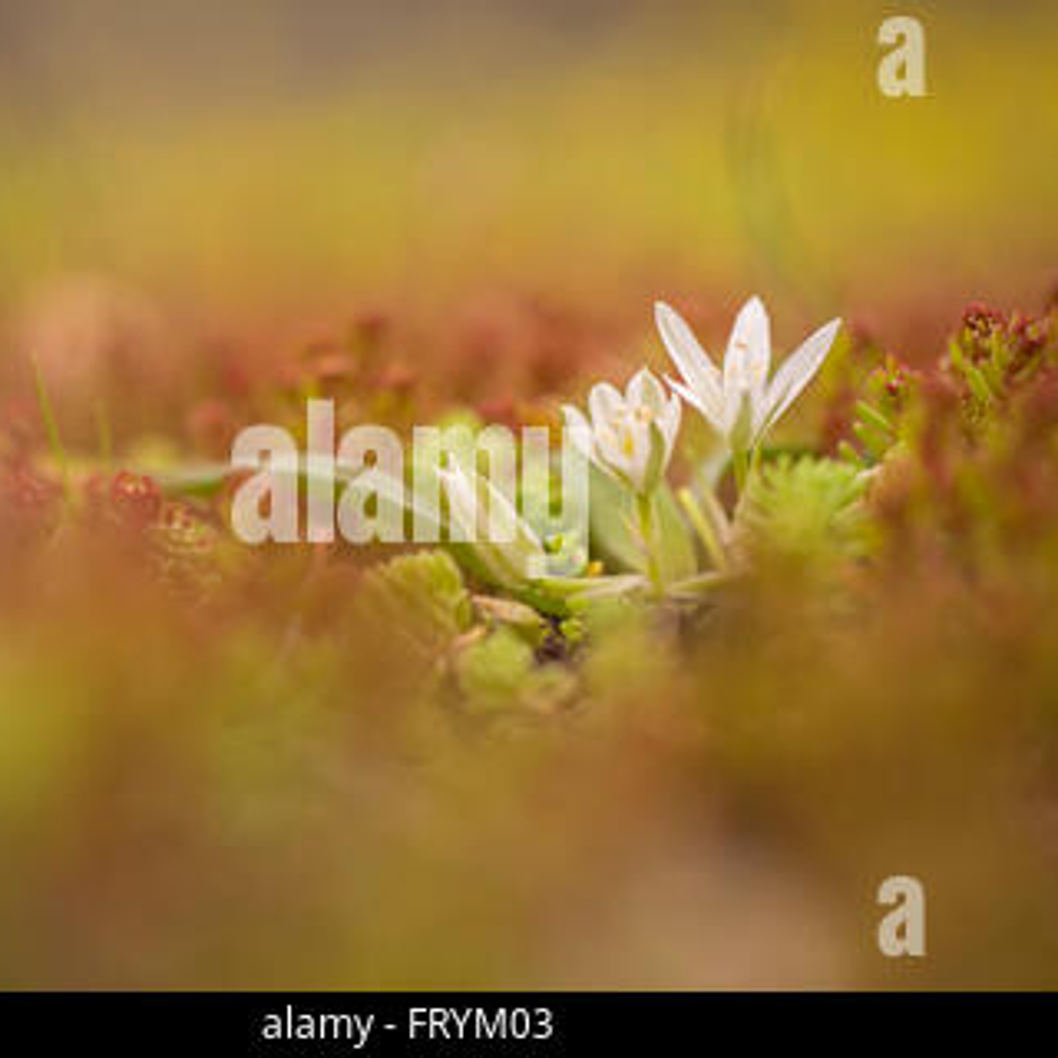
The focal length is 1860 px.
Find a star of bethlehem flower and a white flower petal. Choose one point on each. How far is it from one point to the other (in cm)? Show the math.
Star of bethlehem flower: pixel (742, 371), depth ≈ 29.6 cm
White flower petal: pixel (798, 371), depth ≈ 29.6 cm
Difference in the image plane ≈ 0.9 cm
Depth difference = 29.6 - 29.6 = 0.0 cm
Total distance = sqrt(difference in the image plane^2 + depth difference^2) = sqrt(0.9^2 + 0.0^2) = 0.9 cm
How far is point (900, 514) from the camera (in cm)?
26.3
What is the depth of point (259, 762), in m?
0.232
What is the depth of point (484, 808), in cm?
22.5
